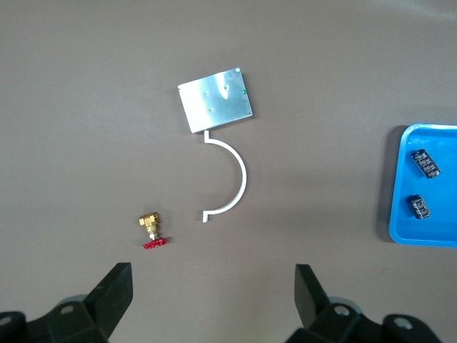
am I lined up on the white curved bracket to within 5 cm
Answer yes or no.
no

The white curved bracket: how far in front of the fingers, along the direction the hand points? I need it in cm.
42.6 cm

